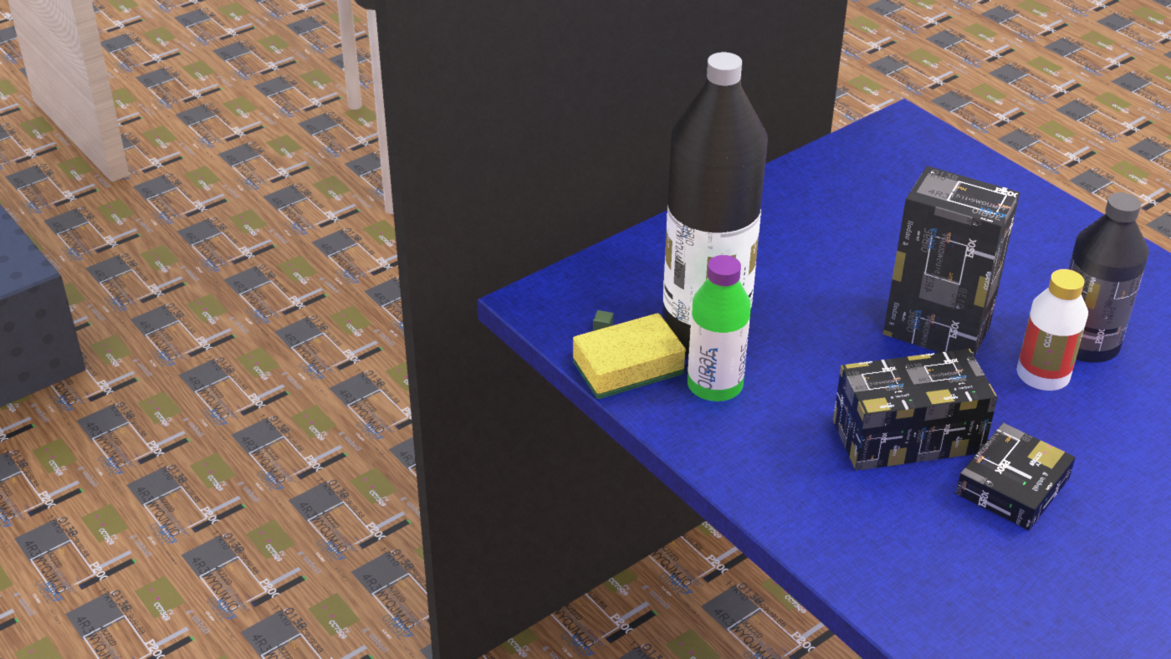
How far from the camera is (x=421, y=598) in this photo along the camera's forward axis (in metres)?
2.304

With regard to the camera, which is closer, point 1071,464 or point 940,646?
point 940,646

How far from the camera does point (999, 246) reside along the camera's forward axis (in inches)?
58.80

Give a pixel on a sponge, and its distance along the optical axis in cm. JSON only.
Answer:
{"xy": [628, 355], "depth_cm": 152.4}

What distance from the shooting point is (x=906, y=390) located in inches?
56.46

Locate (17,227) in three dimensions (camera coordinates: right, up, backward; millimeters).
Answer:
(-938, 169, -2630)

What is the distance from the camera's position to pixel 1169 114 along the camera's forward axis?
330.1 centimetres

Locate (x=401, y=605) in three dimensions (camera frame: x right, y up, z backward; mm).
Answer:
(-265, -397, -2295)

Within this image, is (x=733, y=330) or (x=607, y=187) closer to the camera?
(x=733, y=330)

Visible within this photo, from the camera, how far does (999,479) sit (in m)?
1.410

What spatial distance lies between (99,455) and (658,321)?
4.238 ft

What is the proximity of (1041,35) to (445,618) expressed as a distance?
2.130 m

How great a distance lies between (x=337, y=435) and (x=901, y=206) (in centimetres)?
113.1

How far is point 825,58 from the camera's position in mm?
2002

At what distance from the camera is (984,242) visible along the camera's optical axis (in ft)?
4.857

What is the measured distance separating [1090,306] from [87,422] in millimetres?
1671

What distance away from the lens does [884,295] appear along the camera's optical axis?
1650mm
